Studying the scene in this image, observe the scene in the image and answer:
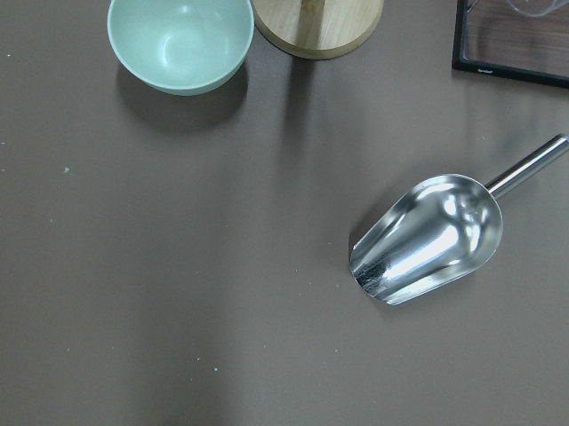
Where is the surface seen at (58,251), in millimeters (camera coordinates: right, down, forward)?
(-222, 39, 401)

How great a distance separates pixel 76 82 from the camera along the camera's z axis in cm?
42.4

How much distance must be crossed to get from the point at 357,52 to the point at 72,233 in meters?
0.351

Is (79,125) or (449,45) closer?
(79,125)

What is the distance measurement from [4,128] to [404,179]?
1.350 feet

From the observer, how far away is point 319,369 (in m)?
0.402

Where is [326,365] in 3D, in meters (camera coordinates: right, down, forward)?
(0.040, 0.151, 0.403)

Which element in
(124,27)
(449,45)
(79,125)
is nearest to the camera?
(124,27)

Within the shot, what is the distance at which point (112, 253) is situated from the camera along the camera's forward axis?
404 mm

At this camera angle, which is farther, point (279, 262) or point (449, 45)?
point (449, 45)

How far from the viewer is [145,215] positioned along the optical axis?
41.1cm

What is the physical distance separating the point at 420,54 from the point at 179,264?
0.343m

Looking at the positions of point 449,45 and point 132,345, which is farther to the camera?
point 449,45

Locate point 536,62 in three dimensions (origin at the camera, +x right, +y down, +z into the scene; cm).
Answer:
(27.5, -16.4, 44.9)

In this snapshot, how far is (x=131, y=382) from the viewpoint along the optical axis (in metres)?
0.389

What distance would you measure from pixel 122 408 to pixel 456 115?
0.450 metres

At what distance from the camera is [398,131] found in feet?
1.441

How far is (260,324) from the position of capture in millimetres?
404

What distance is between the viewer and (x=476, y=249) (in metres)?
0.396

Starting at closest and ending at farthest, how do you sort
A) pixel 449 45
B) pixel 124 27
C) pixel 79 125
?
1. pixel 124 27
2. pixel 79 125
3. pixel 449 45

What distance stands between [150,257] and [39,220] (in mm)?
115

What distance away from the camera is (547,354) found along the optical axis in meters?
0.418

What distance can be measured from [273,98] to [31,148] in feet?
0.819
